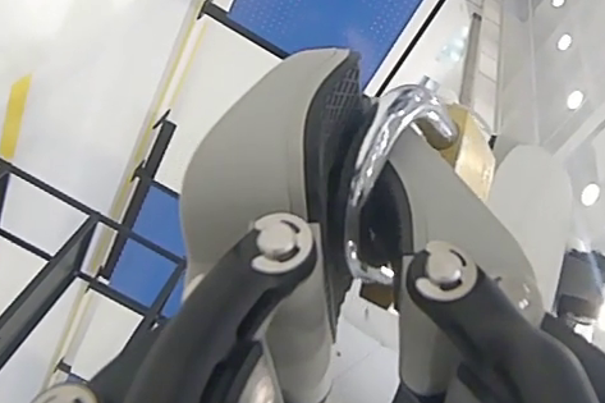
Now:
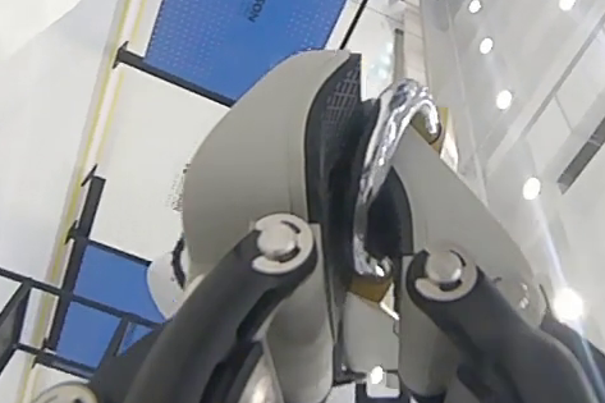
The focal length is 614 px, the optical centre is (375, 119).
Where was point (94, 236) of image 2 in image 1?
[158, 177]
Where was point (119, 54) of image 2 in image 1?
[205, 6]
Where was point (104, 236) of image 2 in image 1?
[167, 178]
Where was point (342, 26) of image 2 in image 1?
[427, 4]
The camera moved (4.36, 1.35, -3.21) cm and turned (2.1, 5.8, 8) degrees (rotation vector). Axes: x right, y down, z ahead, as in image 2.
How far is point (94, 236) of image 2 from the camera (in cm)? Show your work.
Same point in image 1: (158, 177)
Lens distortion: small
Without the rotation = (158, 177) rotated by (-2.1, -5.8, -8) degrees = (97, 238)
Disparity in x = 97 - 94 = 3 px, too small to triangulate
Estimated depth ~ 486.2 cm
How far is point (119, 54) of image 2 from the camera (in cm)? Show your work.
Same point in image 1: (205, 6)
Lens distortion: small
Without the rotation = (205, 6) rotated by (-2.1, -5.8, -8) degrees = (124, 55)
Disparity in x = 124 - 119 = 5 px, too small to triangulate
Estimated depth ~ 376.7 cm
